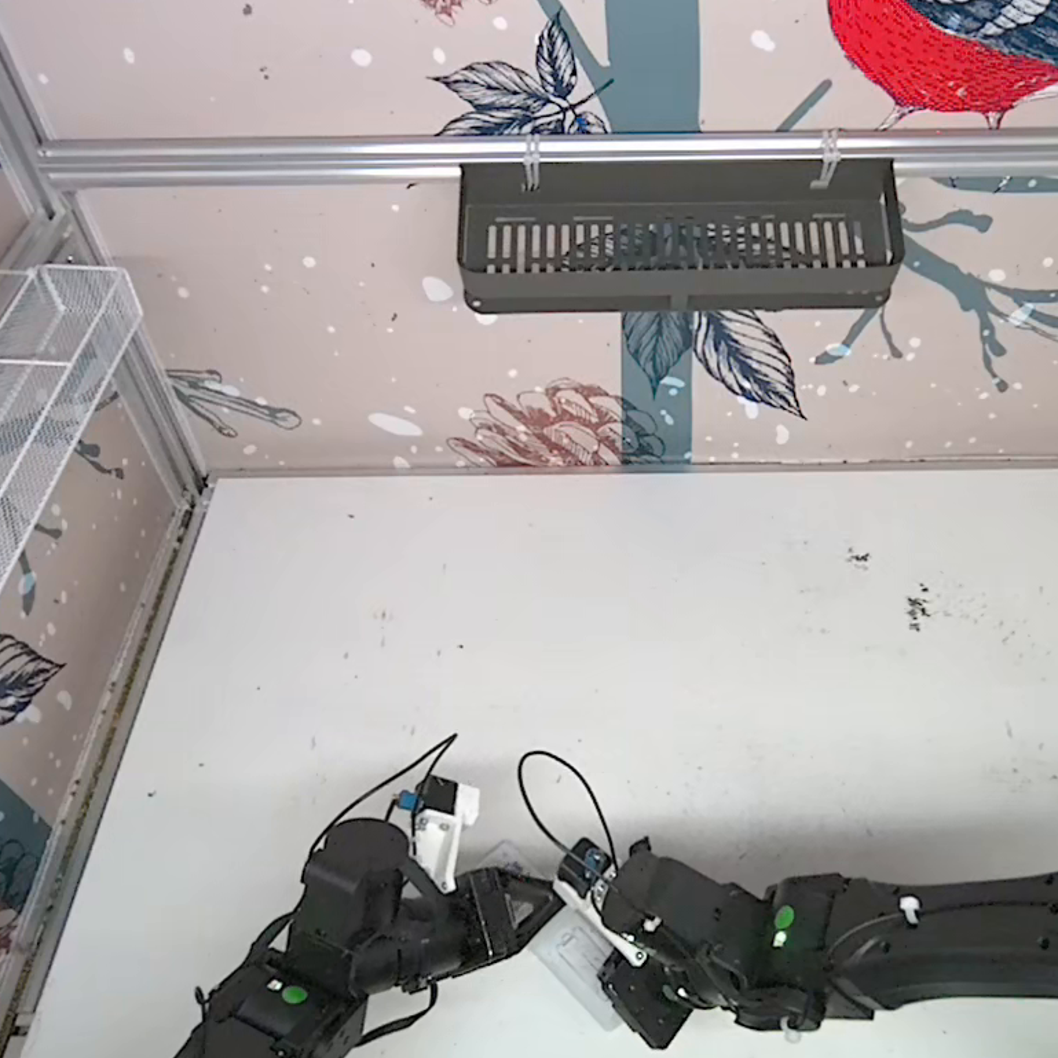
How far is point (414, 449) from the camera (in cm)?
128.3
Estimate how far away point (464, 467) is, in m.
1.302
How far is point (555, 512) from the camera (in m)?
1.232
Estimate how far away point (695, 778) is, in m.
0.978
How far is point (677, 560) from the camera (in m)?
1.170
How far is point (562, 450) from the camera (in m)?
1.281
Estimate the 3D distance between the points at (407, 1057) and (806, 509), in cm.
74.2
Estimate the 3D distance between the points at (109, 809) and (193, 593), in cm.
26.9
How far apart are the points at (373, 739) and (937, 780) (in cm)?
55.9
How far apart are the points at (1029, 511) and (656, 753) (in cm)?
56.3
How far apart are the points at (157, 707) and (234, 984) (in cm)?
49.8
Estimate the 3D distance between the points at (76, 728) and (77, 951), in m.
0.267
